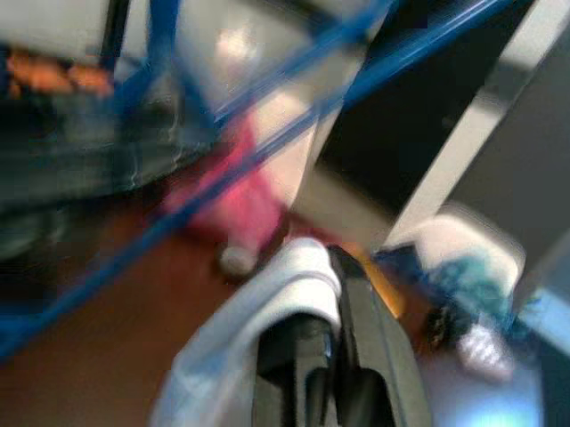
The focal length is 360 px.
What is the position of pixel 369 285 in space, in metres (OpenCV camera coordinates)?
(0.020, 0.018, 0.084)

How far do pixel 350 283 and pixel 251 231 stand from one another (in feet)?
1.218

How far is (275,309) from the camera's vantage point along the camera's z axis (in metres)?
0.071

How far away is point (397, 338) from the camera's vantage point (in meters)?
0.074

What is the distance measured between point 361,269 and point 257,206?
1.198 feet

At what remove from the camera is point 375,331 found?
0.233ft

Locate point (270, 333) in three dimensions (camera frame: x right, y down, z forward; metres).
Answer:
(-0.003, 0.025, 0.070)

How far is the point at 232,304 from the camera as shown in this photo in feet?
0.273

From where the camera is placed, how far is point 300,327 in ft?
0.226

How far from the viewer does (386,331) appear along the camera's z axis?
73 millimetres

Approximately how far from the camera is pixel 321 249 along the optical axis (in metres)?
0.090

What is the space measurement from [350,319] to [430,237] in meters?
0.911

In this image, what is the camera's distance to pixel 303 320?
0.231 ft

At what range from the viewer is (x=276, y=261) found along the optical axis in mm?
87

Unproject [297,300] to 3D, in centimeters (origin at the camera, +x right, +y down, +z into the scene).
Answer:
(0.2, 1.8, 7.1)

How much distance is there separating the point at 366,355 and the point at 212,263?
349 mm
